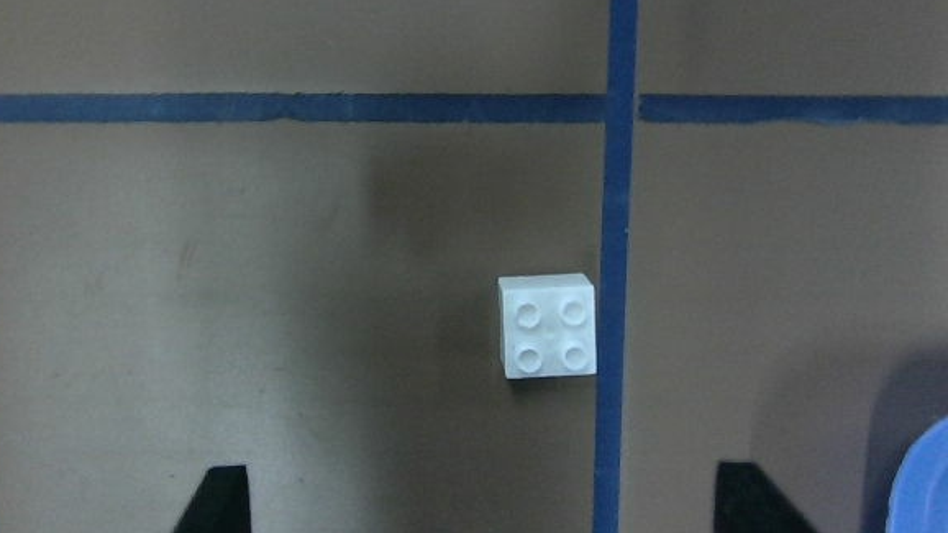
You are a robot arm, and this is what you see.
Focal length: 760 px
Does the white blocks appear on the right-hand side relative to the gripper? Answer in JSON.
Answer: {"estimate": true}
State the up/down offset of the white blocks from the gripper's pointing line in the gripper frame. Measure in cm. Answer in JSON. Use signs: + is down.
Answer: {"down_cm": -0.7}
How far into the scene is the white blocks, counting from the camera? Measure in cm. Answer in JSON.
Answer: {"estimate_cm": 24.4}
